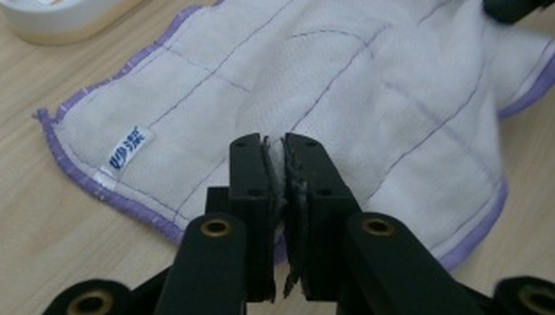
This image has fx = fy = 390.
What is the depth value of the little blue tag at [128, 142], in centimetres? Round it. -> 19 cm
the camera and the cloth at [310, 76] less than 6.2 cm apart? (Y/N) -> N
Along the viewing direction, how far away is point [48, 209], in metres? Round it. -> 0.16 m
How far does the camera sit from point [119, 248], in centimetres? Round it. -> 16 cm
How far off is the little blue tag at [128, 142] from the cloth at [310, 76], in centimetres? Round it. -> 10 cm
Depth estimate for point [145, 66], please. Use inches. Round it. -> 8 in
